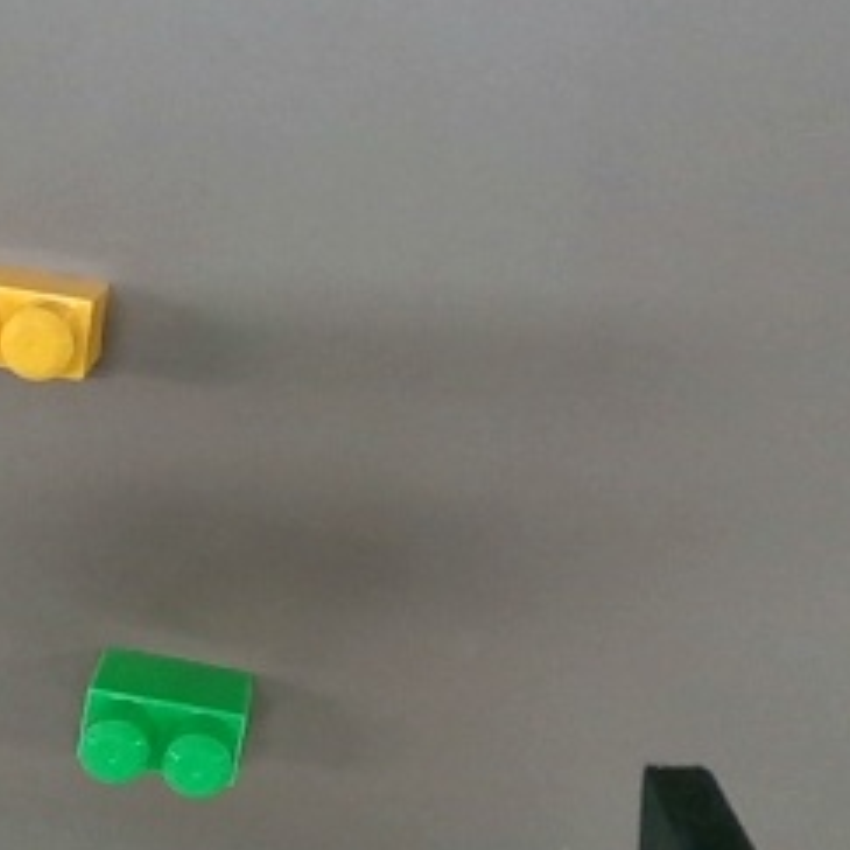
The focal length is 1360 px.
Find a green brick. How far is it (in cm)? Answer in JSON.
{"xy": [169, 718], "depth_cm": 52.5}
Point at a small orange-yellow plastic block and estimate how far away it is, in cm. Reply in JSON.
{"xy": [22, 320], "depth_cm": 48.3}
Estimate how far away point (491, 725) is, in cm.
56.5
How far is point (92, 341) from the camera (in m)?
0.512
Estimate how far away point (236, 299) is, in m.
0.533
